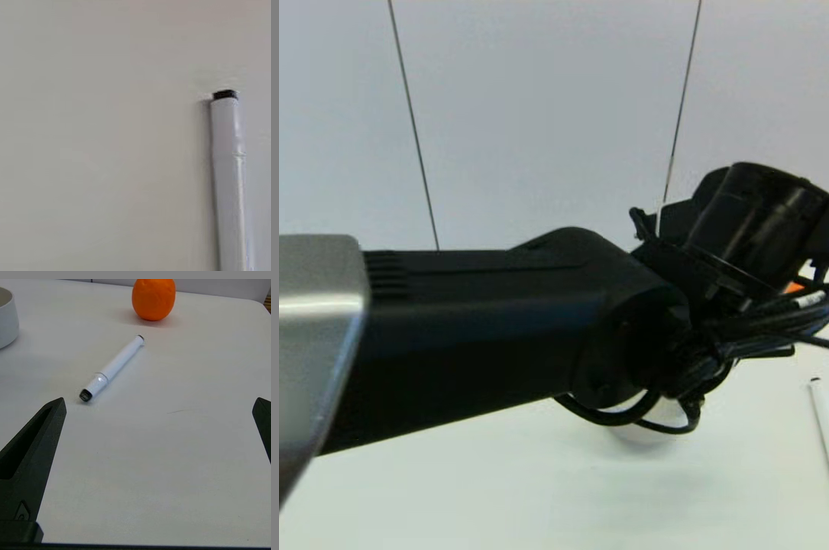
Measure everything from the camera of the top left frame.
(1) need distance the point at [214, 155] to the marker at pixel [235, 242]
Tell me briefly.
Solution: The distance is about 4.7cm.
(2) Can you tell how far the point at [226, 87] is from the camera? Tell me briefly.
Solution: Somewhere near 33.6cm.
(3) Give the depth of the point at [221, 107] relative to the camera. Tell me briefly.
Solution: 32.3cm.
(4) Could you estimate how far the marker at pixel [235, 242] is from the camera? Tell me briefly.
Solution: It's 30.2cm away.
(5) Which one is less deep in the scene, the point at [50, 41] or the point at [217, 75]? Tell me briefly.
Solution: Should be the point at [50, 41].
(6) Say which is nearer to the lens: the point at [214, 155] or the point at [108, 262]. Tell me briefly.
Solution: It looks like the point at [108, 262] is nearer.
(7) So how far away from us is the point at [95, 109] in this picture? Tell me briefly.
Solution: The depth is 28.8cm.
